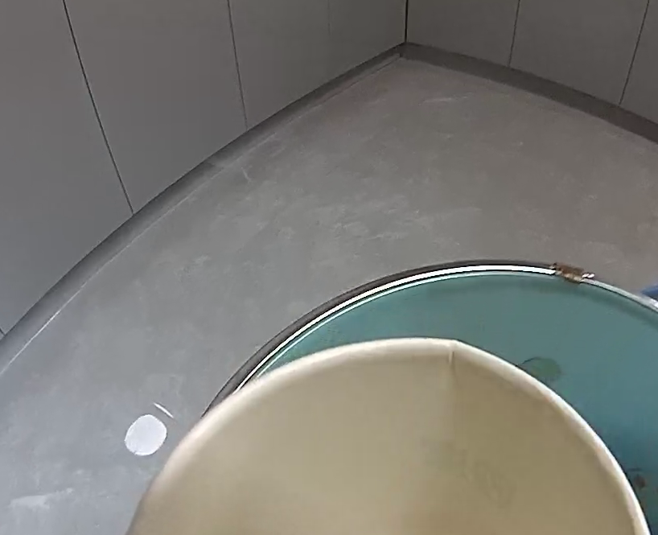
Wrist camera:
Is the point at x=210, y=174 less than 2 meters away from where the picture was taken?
yep
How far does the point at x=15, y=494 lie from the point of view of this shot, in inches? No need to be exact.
28 inches
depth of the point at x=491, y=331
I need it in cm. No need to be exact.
20 centimeters
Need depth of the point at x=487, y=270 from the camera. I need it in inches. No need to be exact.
7 inches
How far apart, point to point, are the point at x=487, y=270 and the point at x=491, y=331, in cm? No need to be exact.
3 centimeters
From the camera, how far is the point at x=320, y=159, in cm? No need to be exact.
133 centimeters
